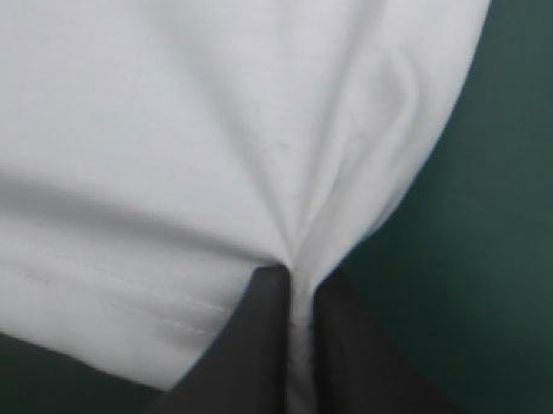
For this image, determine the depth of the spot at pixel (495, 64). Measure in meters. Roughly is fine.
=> 0.18 meters
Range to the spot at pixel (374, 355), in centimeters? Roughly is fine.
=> 9 centimeters
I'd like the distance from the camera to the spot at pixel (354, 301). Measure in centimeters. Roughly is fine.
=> 10 centimeters
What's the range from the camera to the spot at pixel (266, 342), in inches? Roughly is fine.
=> 4 inches
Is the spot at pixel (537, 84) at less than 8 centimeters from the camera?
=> Nope
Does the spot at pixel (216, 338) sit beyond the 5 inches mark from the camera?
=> Nope
